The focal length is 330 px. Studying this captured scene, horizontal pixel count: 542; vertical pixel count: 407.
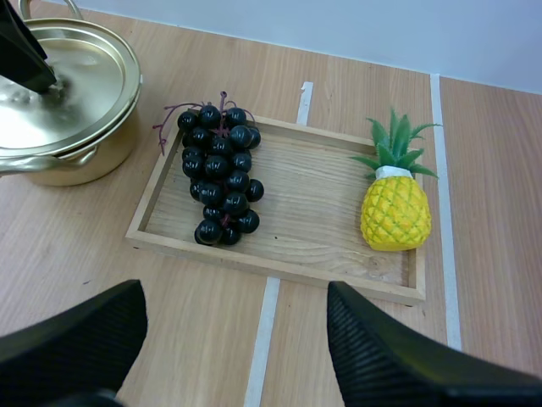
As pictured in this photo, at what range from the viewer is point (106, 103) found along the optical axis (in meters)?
0.284

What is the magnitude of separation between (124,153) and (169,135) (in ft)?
0.161

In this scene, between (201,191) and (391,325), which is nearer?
(391,325)

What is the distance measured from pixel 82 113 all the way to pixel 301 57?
27.9 cm

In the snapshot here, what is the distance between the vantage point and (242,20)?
0.418 m

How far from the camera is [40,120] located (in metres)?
0.266

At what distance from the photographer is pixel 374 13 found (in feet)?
1.248

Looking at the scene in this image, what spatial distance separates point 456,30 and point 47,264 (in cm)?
49.8

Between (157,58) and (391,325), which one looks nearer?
(391,325)

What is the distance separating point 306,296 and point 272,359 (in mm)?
61

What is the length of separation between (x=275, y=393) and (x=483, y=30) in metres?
0.443

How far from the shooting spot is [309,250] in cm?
30.4

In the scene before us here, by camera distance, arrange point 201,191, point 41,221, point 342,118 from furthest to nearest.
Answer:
point 342,118 > point 41,221 > point 201,191

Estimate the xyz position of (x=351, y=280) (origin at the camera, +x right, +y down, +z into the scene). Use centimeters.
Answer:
(6.6, 6.2, 27.9)

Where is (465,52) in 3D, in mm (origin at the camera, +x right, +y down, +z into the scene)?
(239, -191, 403)

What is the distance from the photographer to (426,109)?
40.6cm

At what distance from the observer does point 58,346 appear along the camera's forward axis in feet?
0.234

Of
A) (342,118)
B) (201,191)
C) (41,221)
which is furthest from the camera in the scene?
(342,118)

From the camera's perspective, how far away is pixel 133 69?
29.9 cm

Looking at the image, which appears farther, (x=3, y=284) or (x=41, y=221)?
(x=41, y=221)

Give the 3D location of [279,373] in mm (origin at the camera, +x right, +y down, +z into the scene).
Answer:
(5, 135, 264)

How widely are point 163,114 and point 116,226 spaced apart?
141 millimetres

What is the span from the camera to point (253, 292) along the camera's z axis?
11.47 inches
